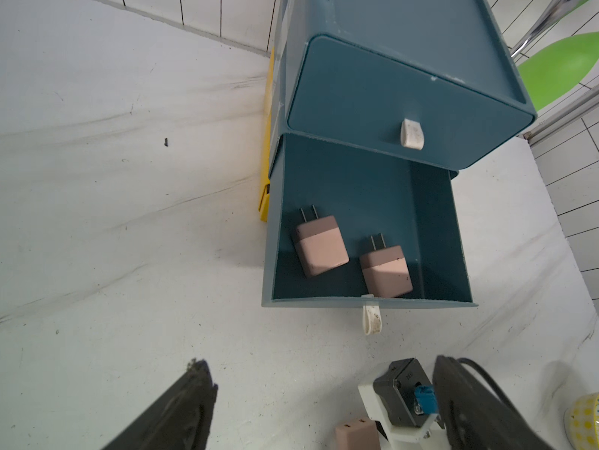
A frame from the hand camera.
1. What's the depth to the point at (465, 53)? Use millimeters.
172 millimeters.
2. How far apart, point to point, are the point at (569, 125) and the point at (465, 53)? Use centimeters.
69 centimeters.
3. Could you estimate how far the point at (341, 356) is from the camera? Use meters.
0.30 meters.
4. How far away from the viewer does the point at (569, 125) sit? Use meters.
0.57 meters.
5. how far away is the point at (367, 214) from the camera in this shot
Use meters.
0.27 meters.
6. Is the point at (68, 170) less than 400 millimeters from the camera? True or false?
True.
